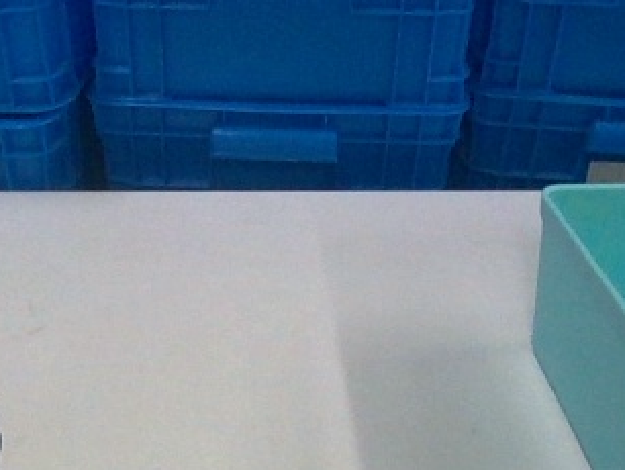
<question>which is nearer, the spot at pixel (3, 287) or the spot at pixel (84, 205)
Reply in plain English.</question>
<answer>Looking at the spot at pixel (3, 287) and the spot at pixel (84, 205), what sits nearer the lens is the spot at pixel (3, 287).</answer>
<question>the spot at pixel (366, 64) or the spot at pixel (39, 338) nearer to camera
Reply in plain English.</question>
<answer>Looking at the spot at pixel (366, 64) and the spot at pixel (39, 338), the camera sits closer to the spot at pixel (39, 338).</answer>
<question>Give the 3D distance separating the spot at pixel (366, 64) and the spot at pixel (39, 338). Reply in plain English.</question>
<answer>The direct distance between the spot at pixel (366, 64) and the spot at pixel (39, 338) works out to 32.3 centimetres.</answer>
